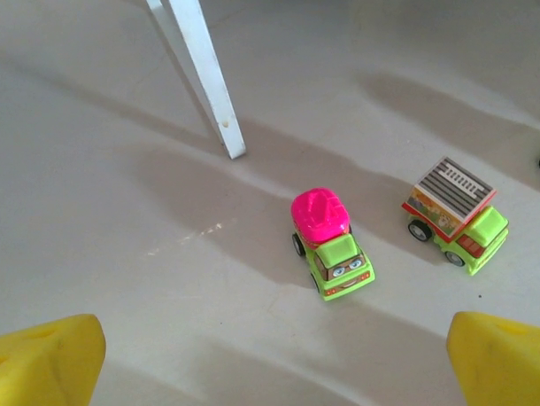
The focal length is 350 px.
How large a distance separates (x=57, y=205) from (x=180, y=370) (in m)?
0.140

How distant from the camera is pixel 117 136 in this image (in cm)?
25.7

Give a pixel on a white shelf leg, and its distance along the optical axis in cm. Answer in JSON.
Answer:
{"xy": [202, 69], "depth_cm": 17.3}

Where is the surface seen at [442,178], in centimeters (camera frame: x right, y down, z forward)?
(8.4, -1.2, 16.9)

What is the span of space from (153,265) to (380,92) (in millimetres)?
192

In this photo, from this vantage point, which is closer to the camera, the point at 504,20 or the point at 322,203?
the point at 322,203

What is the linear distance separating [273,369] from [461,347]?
0.345 feet

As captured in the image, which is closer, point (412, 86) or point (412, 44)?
point (412, 86)

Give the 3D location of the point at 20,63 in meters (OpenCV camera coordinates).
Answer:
(-0.228, -0.127, 0.313)

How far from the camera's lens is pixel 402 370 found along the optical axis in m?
0.164

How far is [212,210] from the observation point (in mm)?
218

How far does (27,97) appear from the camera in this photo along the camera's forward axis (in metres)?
0.289

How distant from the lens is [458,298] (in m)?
0.177

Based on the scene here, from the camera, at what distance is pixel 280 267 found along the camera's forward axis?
195 millimetres

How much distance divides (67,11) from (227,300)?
1.129 ft

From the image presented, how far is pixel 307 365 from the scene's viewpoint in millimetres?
170

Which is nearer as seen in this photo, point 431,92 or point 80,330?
point 80,330

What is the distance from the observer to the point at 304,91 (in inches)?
10.11
